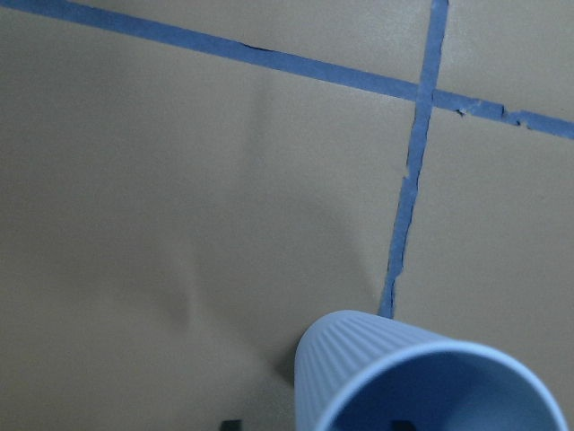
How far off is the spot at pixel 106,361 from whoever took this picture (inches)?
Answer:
~8.2 inches.
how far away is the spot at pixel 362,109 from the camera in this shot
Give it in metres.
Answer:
~0.226 metres.
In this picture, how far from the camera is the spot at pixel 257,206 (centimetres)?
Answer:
~21.8 centimetres.
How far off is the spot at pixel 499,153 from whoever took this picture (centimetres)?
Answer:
~23.7 centimetres.
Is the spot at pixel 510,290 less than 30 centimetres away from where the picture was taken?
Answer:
Yes.
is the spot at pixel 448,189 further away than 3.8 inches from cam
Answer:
Yes.
